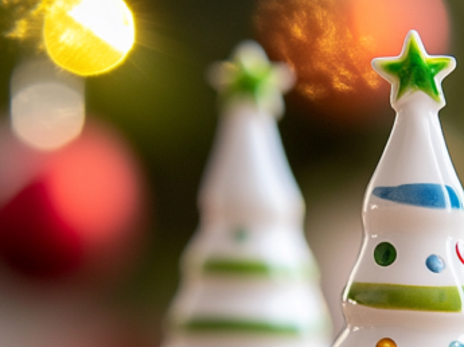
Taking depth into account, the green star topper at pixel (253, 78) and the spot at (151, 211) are 172 mm apart.
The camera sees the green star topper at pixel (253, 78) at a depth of 421 mm.
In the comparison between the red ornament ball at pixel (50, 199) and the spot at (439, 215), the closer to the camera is the spot at (439, 215).
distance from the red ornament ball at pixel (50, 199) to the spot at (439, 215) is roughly 212 mm
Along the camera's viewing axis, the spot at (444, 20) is 550 mm out.
